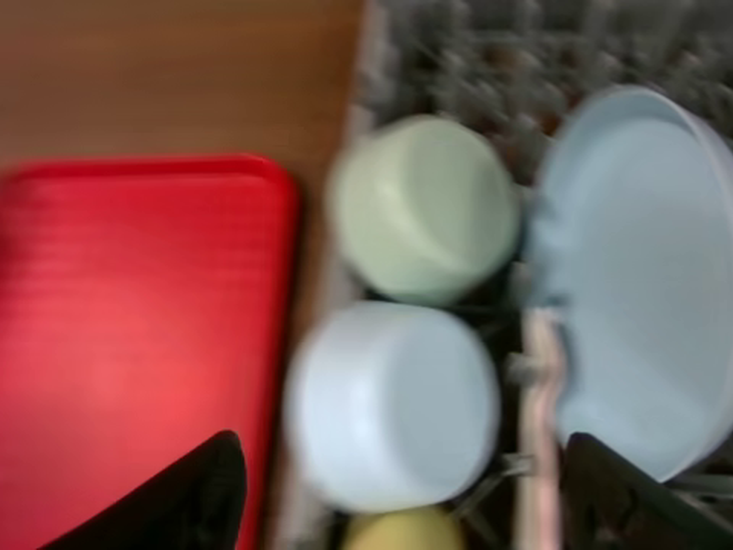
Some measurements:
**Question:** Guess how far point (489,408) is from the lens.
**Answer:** Roughly 27.5 cm.

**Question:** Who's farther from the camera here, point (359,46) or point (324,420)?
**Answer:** I think point (359,46).

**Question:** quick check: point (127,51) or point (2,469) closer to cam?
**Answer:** The nearer one is point (2,469).

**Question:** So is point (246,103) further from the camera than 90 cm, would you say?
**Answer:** no

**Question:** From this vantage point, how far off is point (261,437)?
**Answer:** That's 35.8 cm.

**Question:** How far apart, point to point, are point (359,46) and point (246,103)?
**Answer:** Just about 12.2 cm.

